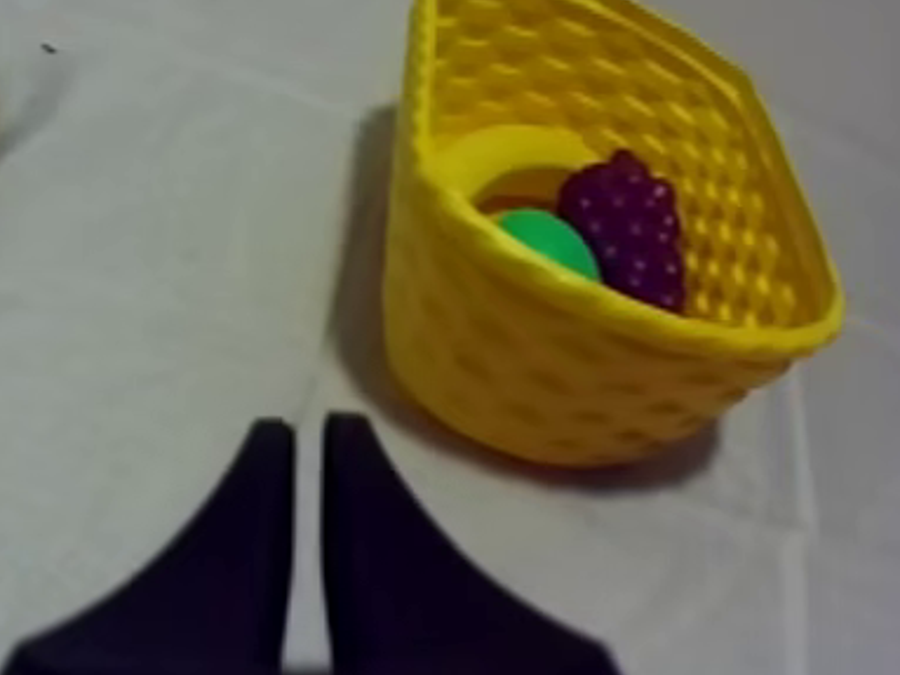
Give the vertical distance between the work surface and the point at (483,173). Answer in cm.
Its height is 2.9 centimeters.
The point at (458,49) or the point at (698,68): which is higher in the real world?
It's the point at (698,68).
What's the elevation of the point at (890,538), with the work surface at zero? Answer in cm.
It's 0.0 centimeters up.
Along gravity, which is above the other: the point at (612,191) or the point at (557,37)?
The point at (557,37) is higher.
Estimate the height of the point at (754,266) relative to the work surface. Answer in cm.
Its height is 6.0 centimeters.
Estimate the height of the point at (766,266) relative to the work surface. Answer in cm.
It's 6.7 centimeters up.
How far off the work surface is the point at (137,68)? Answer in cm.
It's 0.0 centimeters up.
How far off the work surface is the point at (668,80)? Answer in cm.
Its height is 7.6 centimeters.
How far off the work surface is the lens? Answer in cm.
It's 26.7 centimeters up.
